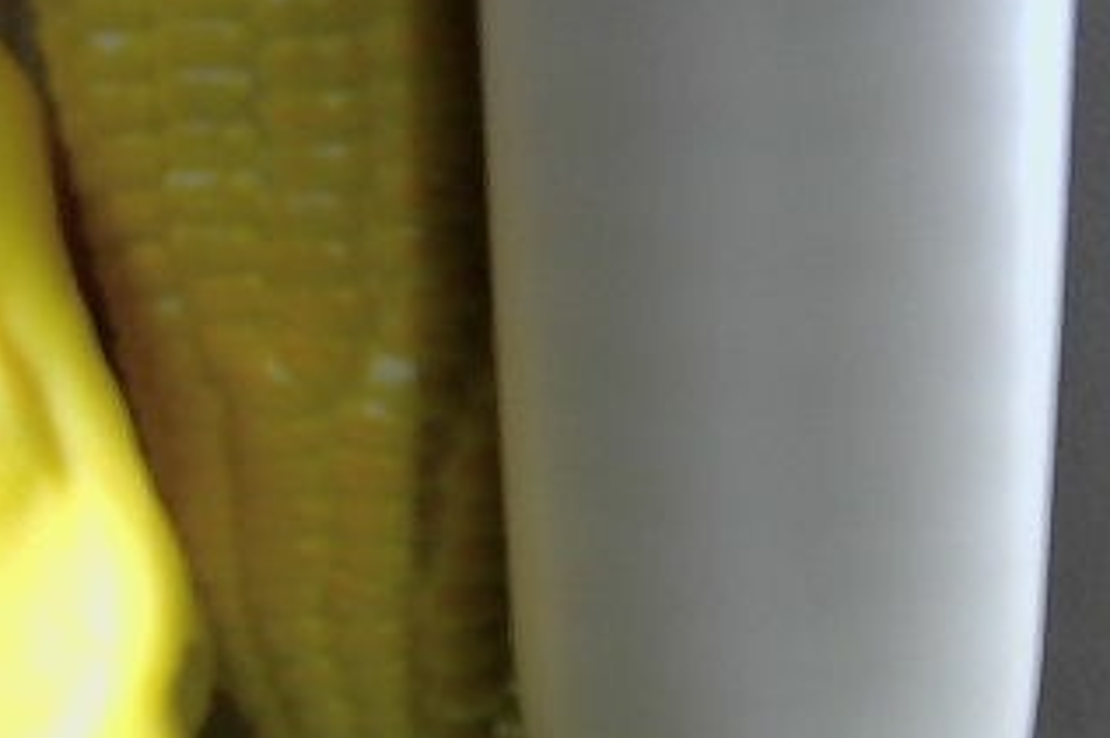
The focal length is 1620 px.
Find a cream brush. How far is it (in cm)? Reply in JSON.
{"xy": [768, 407], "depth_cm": 9.8}
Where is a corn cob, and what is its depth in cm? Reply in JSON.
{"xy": [278, 236], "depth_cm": 11.2}
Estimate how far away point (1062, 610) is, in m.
0.182
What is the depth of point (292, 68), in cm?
10.8
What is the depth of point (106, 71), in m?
0.113
